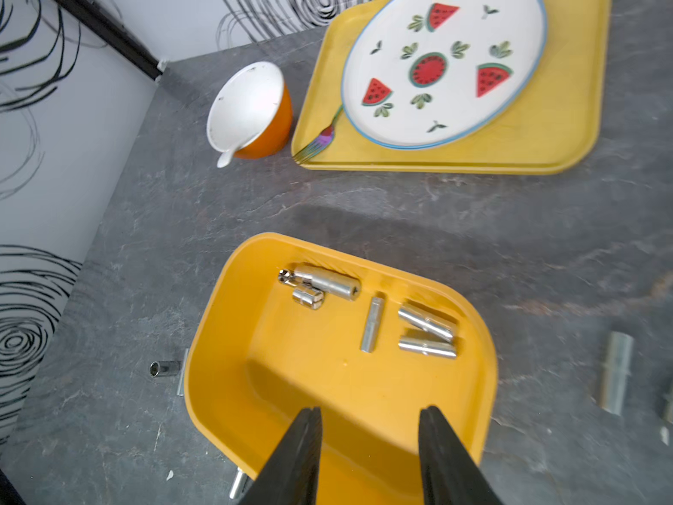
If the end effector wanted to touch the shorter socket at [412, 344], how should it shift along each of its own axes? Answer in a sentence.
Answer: It's 3.5 cm right, 7.8 cm down and 12.0 cm forward in the gripper's frame.
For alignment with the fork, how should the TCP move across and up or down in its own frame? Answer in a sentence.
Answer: Depth aside, aligning with the fork needs a move of 6.0 cm left and 4.8 cm up.
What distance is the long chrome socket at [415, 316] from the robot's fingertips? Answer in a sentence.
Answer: The long chrome socket at [415, 316] is located 15.0 cm from the end effector's fingertips.
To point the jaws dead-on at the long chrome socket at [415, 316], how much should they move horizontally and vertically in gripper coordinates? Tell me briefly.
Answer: You'd move 3.8 cm right and 6.0 cm down.
